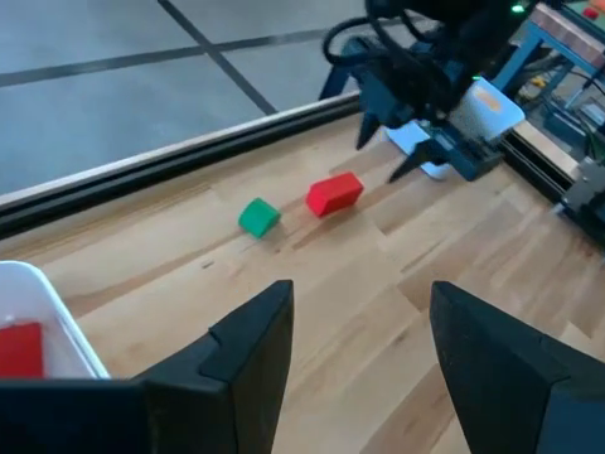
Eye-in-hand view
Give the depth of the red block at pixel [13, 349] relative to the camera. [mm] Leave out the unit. 294
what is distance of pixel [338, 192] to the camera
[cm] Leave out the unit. 46.8
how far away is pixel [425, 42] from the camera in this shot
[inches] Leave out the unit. 13.5
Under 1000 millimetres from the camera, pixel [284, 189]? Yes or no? Yes.
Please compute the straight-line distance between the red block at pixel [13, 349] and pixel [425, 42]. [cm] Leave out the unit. 39.4
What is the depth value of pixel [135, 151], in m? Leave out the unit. 1.621
